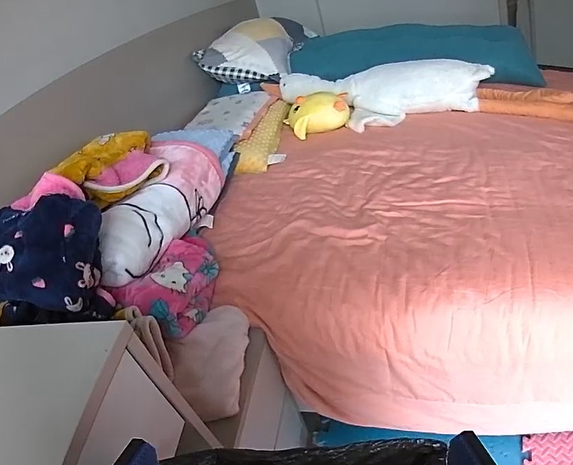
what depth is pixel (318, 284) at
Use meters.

Looking through the camera, pixel (318, 284) is about 0.782 metres away.

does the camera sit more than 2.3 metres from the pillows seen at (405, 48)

no

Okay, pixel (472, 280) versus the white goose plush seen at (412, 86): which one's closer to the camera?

Weighing pixel (472, 280) against the white goose plush seen at (412, 86) for camera distance, the nearer is pixel (472, 280).

